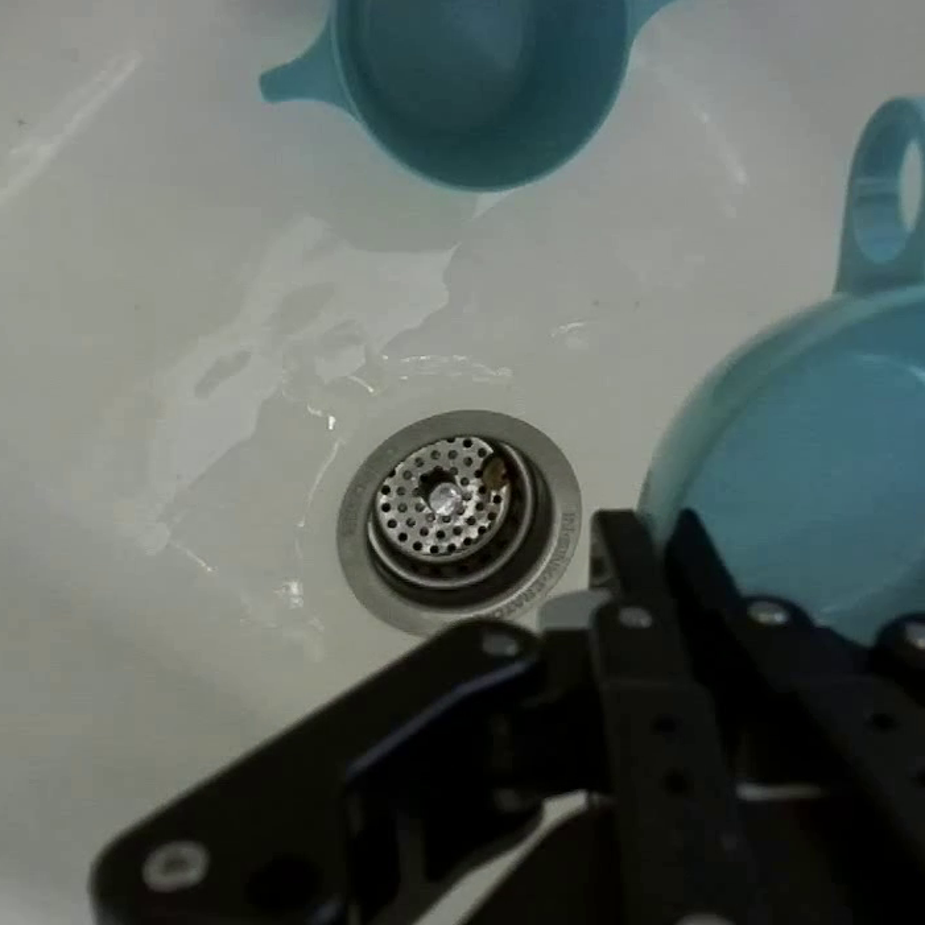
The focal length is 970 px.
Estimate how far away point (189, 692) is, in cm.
42.3
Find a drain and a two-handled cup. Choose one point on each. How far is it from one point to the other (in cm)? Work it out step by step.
Drain: at (453, 508), depth ≈ 43.7 cm
Two-handled cup: at (479, 74), depth ≈ 36.0 cm
Difference across the image ≈ 16.6 cm
Depth difference = 43.7 − 36.0 = 7.7 cm
Total distance = √(difference across the image² + depth difference²) = √(16.6² + 7.7²) = 18.3 cm
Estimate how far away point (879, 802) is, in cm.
8.6
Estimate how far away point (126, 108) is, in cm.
33.8
